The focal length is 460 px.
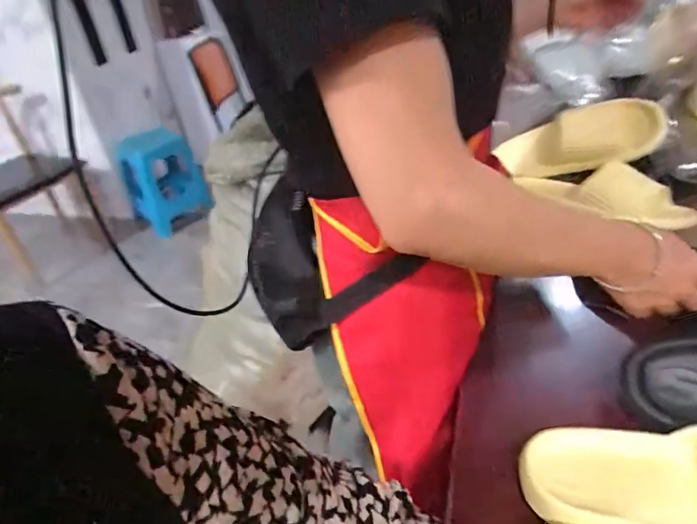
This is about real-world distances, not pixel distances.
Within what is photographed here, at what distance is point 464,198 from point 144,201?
2.368 metres

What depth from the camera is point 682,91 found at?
0.741 metres

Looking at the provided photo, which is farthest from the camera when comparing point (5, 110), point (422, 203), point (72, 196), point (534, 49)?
point (72, 196)

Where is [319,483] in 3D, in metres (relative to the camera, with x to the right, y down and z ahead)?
(-0.016, 0.123, 0.254)

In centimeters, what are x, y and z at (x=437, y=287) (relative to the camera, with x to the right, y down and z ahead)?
(8.3, 2.4, 42.8)

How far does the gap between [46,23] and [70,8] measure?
12.2 centimetres

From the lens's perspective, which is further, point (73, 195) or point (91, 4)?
point (73, 195)

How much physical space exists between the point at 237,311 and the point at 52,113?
61.45 inches

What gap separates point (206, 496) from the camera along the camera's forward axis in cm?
20.7

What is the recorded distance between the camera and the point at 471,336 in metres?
0.457

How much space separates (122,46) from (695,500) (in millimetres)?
2694

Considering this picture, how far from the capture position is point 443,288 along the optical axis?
429 mm

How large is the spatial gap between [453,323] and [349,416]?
181mm

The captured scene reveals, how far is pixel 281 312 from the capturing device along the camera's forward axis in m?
0.478

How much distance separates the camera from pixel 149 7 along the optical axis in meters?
2.139

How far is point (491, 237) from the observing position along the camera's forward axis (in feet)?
0.972

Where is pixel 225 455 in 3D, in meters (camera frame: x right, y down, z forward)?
(-0.059, 0.093, 0.219)

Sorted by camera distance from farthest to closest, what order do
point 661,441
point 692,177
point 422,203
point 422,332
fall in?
point 692,177 > point 422,332 > point 661,441 > point 422,203

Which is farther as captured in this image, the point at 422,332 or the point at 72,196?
the point at 72,196

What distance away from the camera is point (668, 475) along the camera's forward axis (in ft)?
1.128

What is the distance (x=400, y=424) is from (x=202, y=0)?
2.028 meters

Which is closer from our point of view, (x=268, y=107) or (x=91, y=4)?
(x=268, y=107)

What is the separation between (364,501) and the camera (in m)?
0.273
